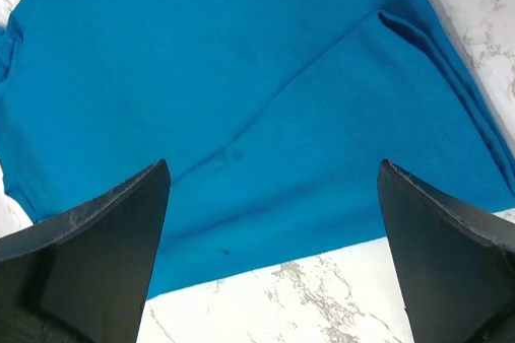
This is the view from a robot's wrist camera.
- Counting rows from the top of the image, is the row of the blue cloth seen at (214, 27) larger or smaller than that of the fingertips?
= smaller
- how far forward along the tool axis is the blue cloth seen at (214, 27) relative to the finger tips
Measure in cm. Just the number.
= 16.0
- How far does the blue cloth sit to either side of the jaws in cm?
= left: 4.3
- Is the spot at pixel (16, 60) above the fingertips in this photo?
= yes
